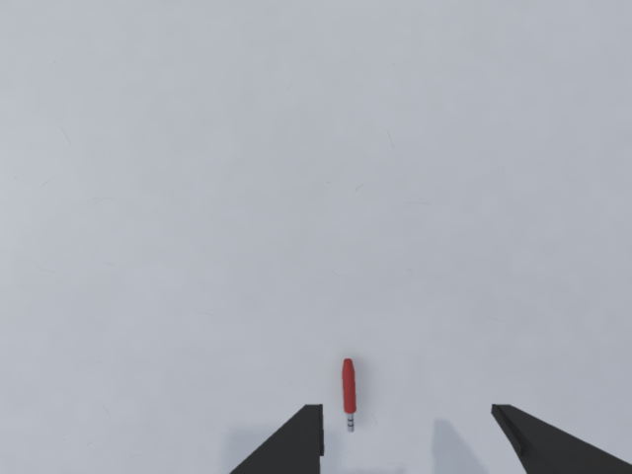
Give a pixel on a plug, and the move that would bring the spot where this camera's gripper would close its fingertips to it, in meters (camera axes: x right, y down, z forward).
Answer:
(349, 392), offset (-0.017, 0.018, 0.060)

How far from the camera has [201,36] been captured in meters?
0.171

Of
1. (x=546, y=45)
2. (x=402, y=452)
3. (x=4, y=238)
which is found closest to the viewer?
(x=546, y=45)

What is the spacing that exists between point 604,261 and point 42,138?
0.929 ft

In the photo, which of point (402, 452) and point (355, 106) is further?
point (402, 452)

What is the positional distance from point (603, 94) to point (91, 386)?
0.992ft

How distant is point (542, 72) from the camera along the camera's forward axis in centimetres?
17.1

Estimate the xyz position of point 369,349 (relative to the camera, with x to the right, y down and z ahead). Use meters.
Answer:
(0.029, 0.061, 0.208)

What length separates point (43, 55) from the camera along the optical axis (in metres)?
0.175

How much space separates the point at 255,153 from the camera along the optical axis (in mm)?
183

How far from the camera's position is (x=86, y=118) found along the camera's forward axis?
182 millimetres

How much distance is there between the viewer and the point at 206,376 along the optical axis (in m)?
0.215

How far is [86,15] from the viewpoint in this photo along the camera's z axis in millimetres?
171

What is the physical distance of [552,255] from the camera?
19.1 cm

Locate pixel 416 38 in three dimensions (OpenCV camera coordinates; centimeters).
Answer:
(4.4, -8.8, 16.9)

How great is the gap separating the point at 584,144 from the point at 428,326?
4.50 inches

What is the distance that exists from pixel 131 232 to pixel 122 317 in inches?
1.92

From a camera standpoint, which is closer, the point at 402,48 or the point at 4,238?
the point at 402,48
